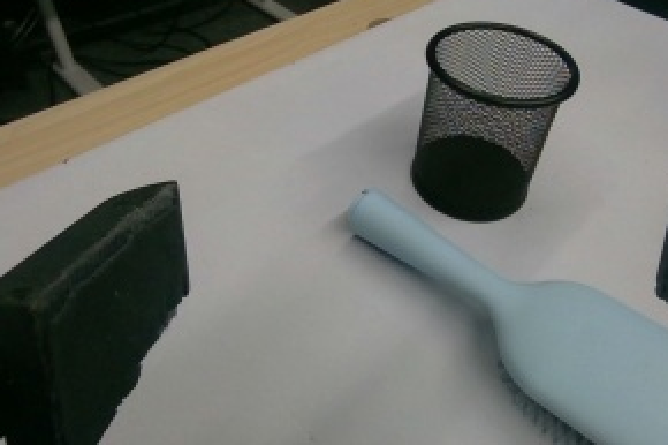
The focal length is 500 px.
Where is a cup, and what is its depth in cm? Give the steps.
Position in the image: (501, 70)
Endpoints: (436, 209), (519, 29)
Span in the image = √((519 − 436)² + (209 − 29)²) = 198 px
Real span ≈ 12.8 cm
Depth = focal length × real span / span in the image = 500 × 12.8 / 198 = 32.3 cm
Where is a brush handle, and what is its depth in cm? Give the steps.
Position in the image: (385, 224)
Endpoints: (353, 203), (500, 301)
Span in the image = √((500 − 353)² + (301 − 203)²) = 177 px
Real span ≈ 9.9 cm
Depth = focal length × real span / span in the image = 500 × 9.9 / 177 = 28.0 cm
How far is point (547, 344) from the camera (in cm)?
23.1
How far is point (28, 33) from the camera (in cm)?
152.1
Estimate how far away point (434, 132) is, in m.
0.308
